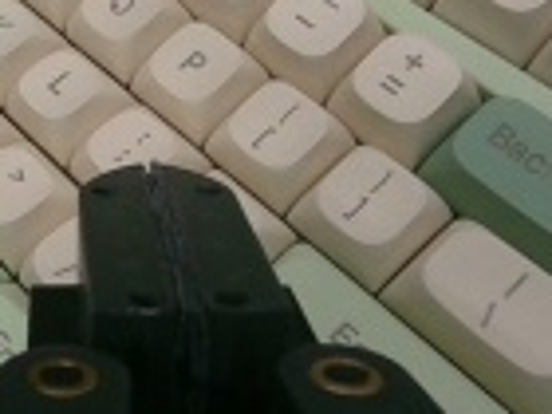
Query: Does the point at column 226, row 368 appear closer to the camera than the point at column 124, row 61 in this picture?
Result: yep
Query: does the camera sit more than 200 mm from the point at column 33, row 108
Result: nope
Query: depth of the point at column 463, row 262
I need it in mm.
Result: 130 mm
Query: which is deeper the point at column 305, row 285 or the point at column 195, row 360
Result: the point at column 305, row 285
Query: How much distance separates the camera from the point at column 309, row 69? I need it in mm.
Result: 146 mm
